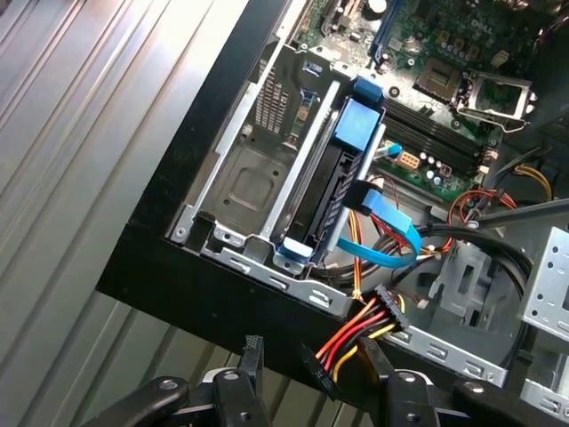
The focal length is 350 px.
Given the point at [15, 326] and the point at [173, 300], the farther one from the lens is the point at [15, 326].
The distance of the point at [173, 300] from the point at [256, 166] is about 21.2cm.
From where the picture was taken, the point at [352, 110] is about 20.9cm away.
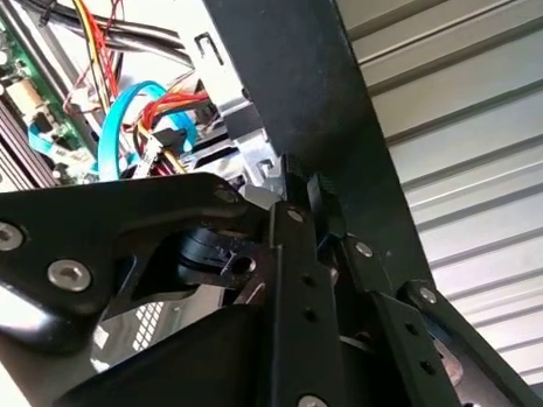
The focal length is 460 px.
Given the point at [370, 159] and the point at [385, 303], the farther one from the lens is the point at [370, 159].
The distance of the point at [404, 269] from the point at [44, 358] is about 13.9cm.
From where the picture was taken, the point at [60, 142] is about 33.0cm away.
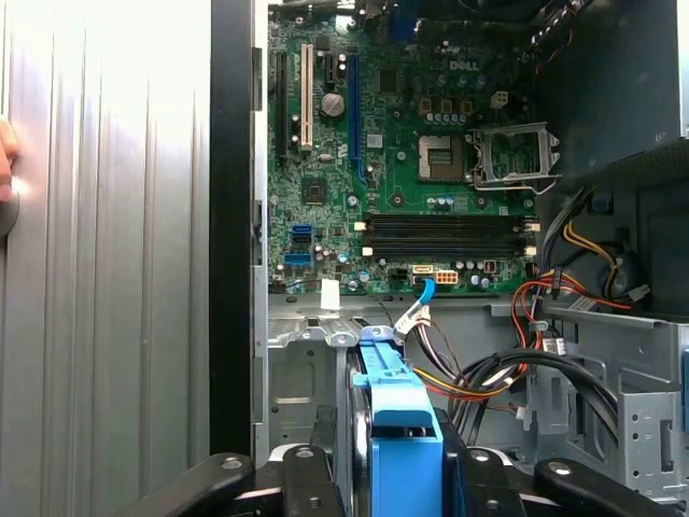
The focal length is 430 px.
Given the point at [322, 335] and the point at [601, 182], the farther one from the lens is the point at [601, 182].
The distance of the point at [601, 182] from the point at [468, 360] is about 18.9cm.
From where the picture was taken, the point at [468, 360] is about 38.5cm away.
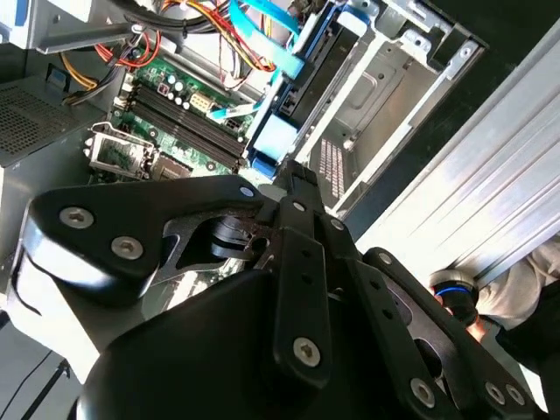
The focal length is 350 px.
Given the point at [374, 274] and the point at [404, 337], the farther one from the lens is the point at [374, 274].
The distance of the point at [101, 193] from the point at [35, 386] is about 162.8cm.
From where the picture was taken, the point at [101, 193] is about 8.1cm away.
